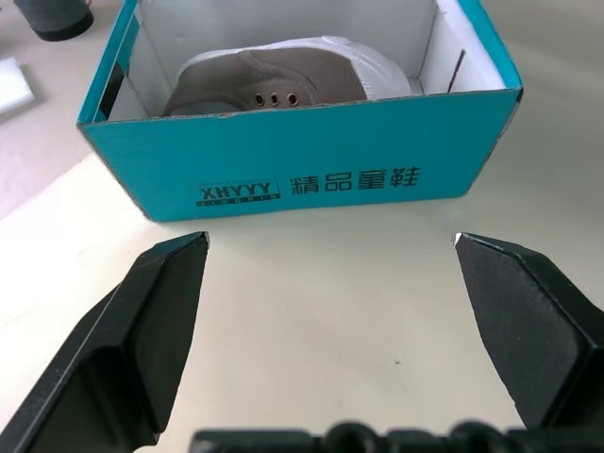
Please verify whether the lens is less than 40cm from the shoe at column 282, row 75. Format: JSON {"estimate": true}
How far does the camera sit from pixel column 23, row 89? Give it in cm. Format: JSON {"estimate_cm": 34.4}
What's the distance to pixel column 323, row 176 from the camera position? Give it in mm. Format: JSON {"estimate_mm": 208}
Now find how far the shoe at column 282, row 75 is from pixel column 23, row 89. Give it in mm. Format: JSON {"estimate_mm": 277}
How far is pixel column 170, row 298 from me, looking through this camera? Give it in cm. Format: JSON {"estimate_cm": 7.4}
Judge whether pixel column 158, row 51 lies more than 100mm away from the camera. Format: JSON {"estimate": true}
